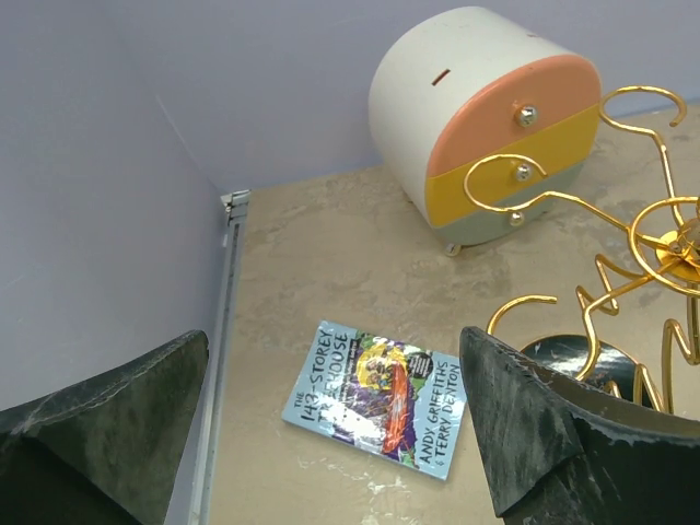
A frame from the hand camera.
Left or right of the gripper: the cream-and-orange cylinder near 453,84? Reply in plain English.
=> That's right.
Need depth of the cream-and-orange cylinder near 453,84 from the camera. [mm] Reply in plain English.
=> Approximately 430mm.
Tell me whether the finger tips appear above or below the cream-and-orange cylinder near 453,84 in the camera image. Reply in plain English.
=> The finger tips appear below the cream-and-orange cylinder near 453,84 in the camera image.
